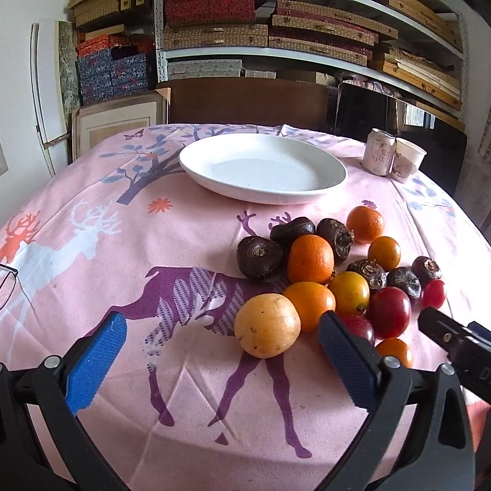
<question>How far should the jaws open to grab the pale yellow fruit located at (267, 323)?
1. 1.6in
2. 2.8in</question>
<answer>1</answer>
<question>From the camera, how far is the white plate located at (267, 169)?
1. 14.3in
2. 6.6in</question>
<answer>1</answer>
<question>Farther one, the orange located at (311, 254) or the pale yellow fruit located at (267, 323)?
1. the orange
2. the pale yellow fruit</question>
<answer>1</answer>
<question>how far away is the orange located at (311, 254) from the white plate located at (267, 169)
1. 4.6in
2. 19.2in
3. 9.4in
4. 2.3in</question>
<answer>3</answer>
